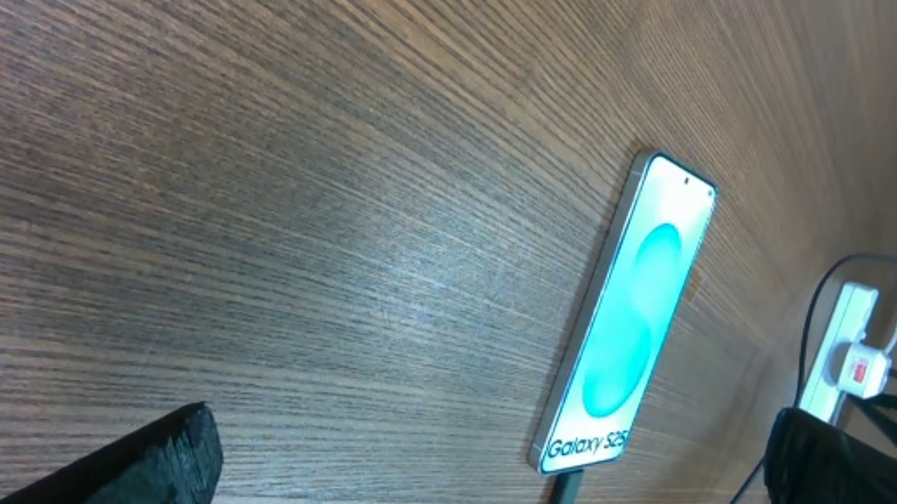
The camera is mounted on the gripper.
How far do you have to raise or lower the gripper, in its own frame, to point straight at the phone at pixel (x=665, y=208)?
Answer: Move 2.6 cm down.
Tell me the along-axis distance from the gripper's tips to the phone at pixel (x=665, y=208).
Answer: Roughly 15.7 cm.
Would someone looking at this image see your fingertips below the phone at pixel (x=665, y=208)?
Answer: Yes.
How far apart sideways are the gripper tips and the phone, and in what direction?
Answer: It comes to 7.2 cm to the right.
